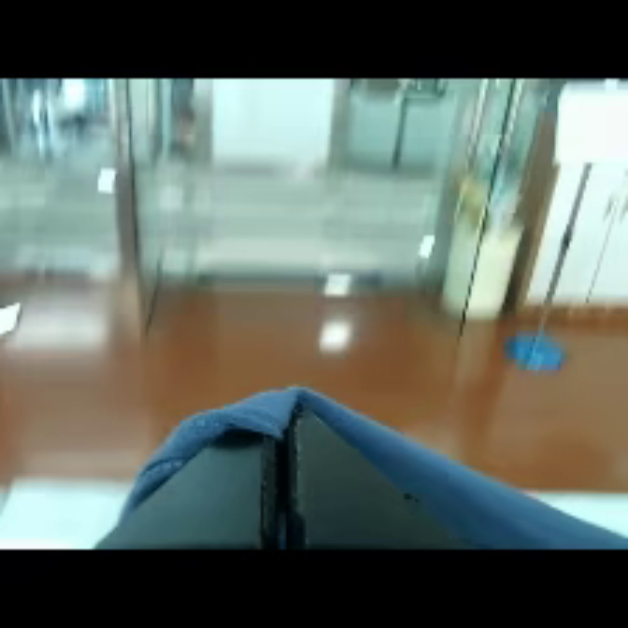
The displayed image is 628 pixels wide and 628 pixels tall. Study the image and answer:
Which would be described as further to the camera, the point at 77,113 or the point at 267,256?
the point at 267,256

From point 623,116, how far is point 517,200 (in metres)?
0.30

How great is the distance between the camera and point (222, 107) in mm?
1384

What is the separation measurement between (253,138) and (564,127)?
61.4 cm

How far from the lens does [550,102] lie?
131.9 centimetres

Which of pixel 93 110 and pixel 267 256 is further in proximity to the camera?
pixel 267 256

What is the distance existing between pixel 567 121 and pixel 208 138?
0.70m

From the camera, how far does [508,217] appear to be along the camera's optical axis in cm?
144.3

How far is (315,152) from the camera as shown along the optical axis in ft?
4.77

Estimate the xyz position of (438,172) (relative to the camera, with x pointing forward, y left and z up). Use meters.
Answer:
(1.471, -0.320, 0.334)

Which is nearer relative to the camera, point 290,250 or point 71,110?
point 71,110

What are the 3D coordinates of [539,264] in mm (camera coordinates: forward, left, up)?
(1489, -547, 133)

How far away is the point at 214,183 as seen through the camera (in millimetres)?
1468

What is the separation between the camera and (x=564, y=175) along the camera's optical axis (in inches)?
54.55

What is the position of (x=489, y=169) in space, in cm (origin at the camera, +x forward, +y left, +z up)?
(141.1, -41.3, 32.7)

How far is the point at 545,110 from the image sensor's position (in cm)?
132.8

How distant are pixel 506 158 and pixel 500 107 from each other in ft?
0.33

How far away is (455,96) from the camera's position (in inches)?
54.68

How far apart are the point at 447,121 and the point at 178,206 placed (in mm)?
604

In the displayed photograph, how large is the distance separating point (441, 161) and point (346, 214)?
237 millimetres

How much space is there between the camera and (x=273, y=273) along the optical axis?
5.201ft
